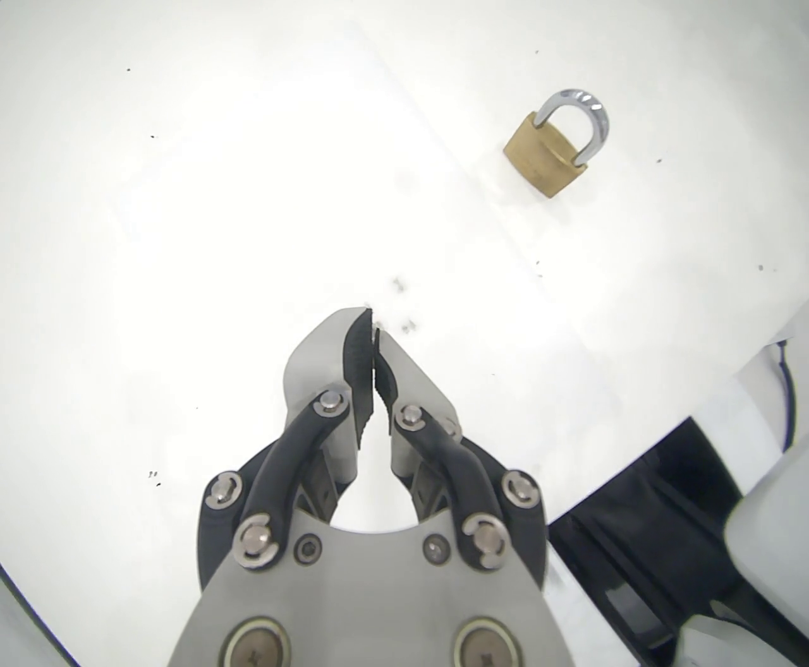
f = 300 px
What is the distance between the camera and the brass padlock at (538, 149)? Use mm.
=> 169mm
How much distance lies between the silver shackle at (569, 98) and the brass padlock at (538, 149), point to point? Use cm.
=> 3.2cm
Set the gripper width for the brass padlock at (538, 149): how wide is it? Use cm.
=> 4.0cm
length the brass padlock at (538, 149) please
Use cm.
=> 5.9cm
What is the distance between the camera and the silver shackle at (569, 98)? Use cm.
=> 13.7cm
